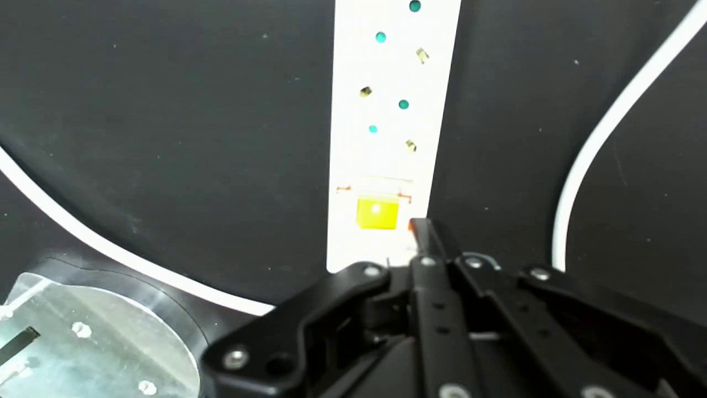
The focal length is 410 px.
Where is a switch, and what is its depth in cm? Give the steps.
Pixel: (378, 214)
Edge pixels: (357, 212), (397, 214)
Size in pixels = √((397 - 357)² + (214 - 212)²) = 40 px
True size ≈ 2.0 cm
Distance = focal length × true size / size in pixels = 410 × 2.0 / 40 = 20.5 cm
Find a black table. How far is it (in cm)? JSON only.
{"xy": [221, 139], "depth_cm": 24.2}
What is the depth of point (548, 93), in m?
0.20
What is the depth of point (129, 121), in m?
0.25
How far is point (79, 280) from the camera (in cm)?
30.2
